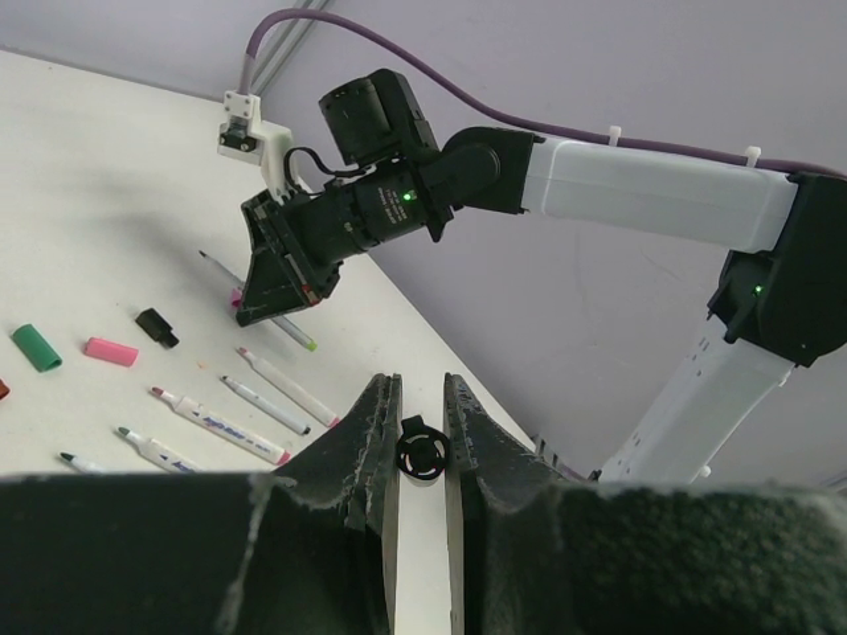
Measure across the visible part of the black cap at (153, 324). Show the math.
Actual size ≈ 3.5 cm
Opposite edges: (141, 312), (174, 346)
Size in pixels = √((174 - 141)² + (346 - 312)²) = 47 px
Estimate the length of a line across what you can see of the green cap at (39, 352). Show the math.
Actual size ≈ 3.3 cm
Opposite edges: (18, 327), (52, 368)
Size in pixels = √((52 - 18)² + (368 - 327)²) = 53 px
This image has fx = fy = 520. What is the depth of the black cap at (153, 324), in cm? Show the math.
Depth = focal length · actual size / size in pixels = 520 · 3.5 / 47 = 38.7 cm
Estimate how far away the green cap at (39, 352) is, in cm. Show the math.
Depth = focal length · actual size / size in pixels = 520 · 3.3 / 53 = 32.4 cm
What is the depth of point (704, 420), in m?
0.399
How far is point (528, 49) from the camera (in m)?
0.696
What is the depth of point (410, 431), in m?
0.130
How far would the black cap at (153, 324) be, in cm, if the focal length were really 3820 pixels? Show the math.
Depth = focal length · actual size / size in pixels = 3820 · 3.5 / 47 = 284.5 cm
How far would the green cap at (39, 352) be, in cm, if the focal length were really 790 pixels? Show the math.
Depth = focal length · actual size / size in pixels = 790 · 3.3 / 53 = 49.2 cm
